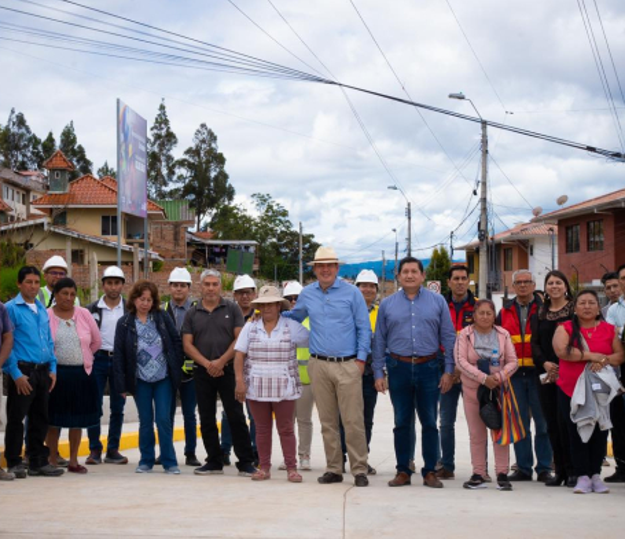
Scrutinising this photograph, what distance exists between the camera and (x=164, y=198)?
262 feet

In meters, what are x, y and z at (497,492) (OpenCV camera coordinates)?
(1.64, 1.98, 8.21)

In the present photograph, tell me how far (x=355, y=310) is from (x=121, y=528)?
3252 millimetres

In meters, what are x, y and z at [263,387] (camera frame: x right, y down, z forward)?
(-0.46, 1.10, 8.71)

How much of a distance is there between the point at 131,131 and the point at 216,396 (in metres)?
14.1

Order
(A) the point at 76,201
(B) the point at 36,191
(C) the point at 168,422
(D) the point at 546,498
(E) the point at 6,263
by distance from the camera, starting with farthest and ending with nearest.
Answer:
(B) the point at 36,191 → (A) the point at 76,201 → (E) the point at 6,263 → (C) the point at 168,422 → (D) the point at 546,498

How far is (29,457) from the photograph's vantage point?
8815mm

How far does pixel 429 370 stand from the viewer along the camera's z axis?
28.7 ft

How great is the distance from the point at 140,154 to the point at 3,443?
1371cm

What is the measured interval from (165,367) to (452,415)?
9.54 feet

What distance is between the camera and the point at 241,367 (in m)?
8.87

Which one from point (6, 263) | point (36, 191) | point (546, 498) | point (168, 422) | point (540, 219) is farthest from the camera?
point (36, 191)

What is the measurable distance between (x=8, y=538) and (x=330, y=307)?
3754 mm

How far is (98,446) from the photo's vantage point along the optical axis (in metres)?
10.1

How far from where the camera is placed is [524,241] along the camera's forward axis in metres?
55.1

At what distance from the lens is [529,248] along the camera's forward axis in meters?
55.0

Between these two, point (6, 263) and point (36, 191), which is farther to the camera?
point (36, 191)

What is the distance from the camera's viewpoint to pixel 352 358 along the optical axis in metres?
8.63

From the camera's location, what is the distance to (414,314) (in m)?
8.76

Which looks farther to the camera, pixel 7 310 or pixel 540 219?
pixel 540 219

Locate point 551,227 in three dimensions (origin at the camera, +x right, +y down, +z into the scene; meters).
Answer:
(12.43, -2.18, 48.32)

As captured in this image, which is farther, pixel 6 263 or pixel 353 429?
pixel 6 263

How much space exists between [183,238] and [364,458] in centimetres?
5379
